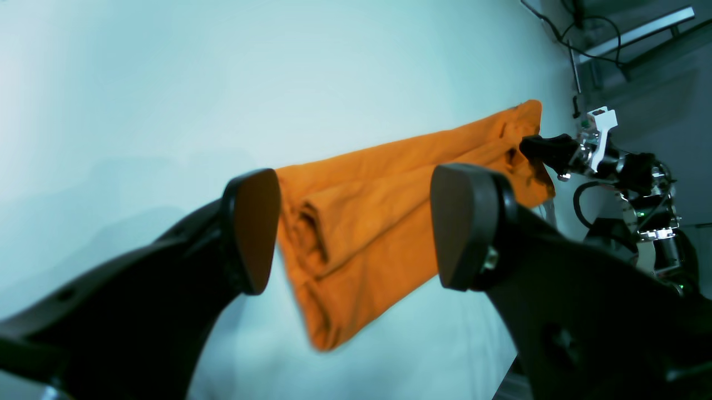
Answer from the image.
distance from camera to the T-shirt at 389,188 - 12.5 inches
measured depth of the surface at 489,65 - 21.2 inches
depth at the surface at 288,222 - 9.7 inches
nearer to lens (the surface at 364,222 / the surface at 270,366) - the surface at 270,366
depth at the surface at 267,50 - 10.4 inches
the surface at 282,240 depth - 9.7 inches
